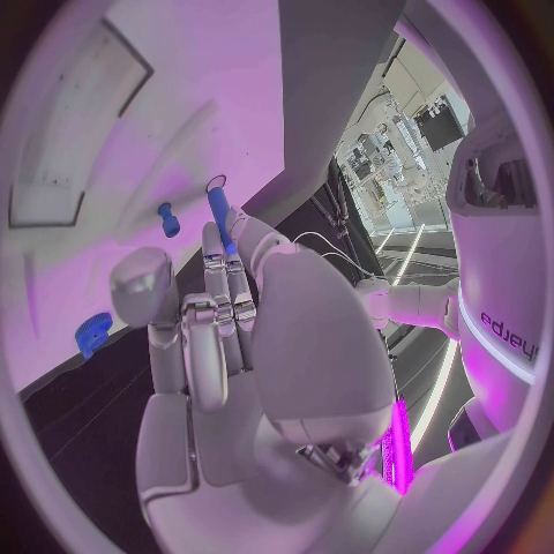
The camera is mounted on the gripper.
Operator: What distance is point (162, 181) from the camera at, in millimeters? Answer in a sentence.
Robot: The camera is separated from point (162, 181) by 85 millimeters.
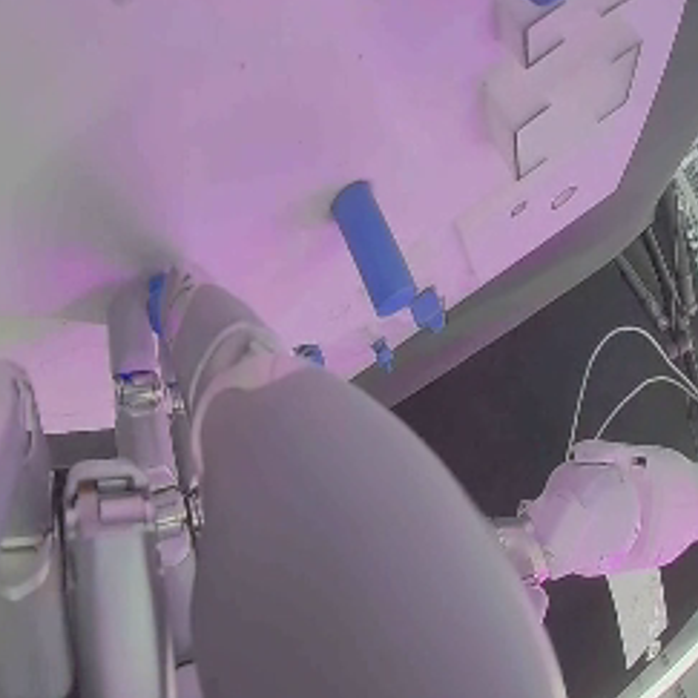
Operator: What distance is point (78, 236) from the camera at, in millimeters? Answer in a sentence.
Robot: The camera is separated from point (78, 236) by 102 millimeters.
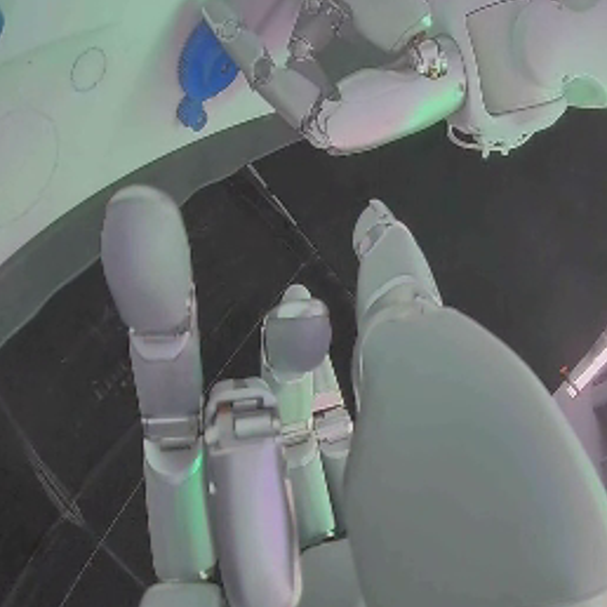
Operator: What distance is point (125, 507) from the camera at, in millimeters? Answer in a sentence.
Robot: The camera is separated from point (125, 507) by 614 millimeters.
